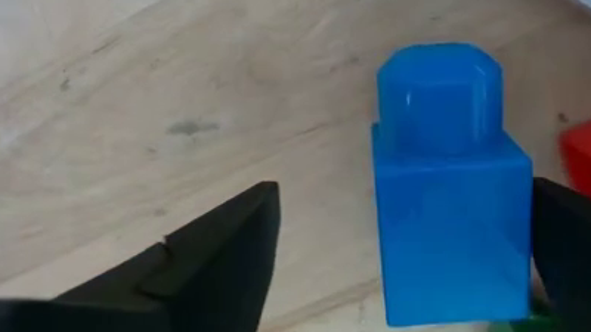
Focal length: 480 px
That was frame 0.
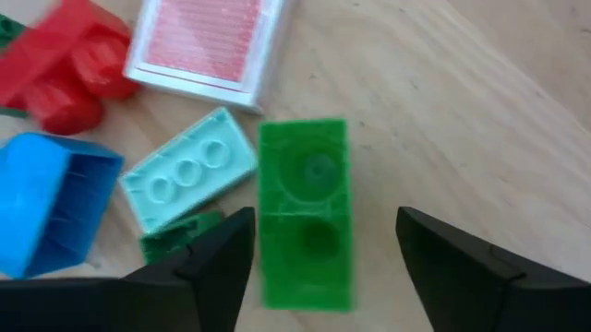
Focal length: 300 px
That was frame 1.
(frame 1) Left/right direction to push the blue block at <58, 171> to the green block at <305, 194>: right.
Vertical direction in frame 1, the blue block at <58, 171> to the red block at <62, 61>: up.
